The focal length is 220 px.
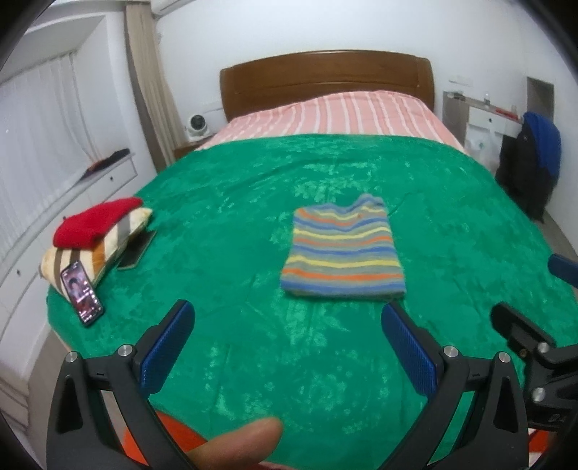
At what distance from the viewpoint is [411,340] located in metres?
0.076

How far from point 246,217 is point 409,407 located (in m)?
0.510

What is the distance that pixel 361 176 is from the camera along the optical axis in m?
0.649

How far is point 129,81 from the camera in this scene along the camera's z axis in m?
1.365

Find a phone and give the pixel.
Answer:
(81, 291)

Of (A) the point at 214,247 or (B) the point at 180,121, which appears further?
(B) the point at 180,121

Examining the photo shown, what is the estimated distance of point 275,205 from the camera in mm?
571

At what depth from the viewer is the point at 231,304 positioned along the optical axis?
352 mm

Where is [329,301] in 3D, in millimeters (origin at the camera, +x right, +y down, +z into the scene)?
(67, 96, 337)

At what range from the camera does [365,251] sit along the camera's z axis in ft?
1.241

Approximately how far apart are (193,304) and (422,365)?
0.371m

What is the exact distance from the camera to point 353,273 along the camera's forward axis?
35.4cm

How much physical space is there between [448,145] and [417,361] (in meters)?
1.267

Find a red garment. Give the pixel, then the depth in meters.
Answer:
[94, 222], 0.463 meters

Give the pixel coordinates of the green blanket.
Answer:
(231,203)

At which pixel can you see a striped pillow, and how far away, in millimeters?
[105, 250], 449 millimeters

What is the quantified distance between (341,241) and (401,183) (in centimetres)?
34.8

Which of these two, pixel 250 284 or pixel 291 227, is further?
pixel 291 227

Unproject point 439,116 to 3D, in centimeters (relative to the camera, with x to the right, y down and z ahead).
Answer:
(140.8, -113.5, 146.0)

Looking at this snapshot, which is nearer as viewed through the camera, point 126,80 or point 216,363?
point 216,363

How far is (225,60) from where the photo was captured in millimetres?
1516

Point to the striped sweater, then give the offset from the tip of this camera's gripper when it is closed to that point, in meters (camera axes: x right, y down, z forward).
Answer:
(343, 253), offset (0.101, -0.012, 0.254)
